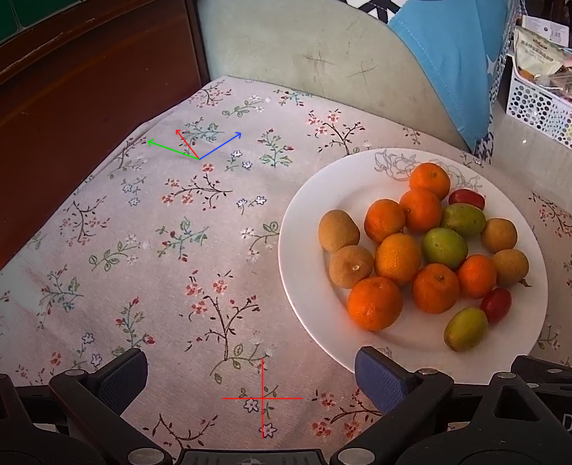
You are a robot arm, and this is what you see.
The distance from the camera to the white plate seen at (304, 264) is 9.3 inches.
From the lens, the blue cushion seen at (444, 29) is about 9.6 inches away.
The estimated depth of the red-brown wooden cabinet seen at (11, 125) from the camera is 8.9 inches.
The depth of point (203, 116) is 14.3 inches.
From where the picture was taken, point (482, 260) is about 8.2 inches away.
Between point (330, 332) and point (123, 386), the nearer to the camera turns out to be point (123, 386).
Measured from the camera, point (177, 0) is 12.5 inches away.
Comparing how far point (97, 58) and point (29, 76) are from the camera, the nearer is point (29, 76).
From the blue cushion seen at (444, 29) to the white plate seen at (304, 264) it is 8.9 inches.
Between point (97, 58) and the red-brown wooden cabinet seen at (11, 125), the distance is 4.0 inches.
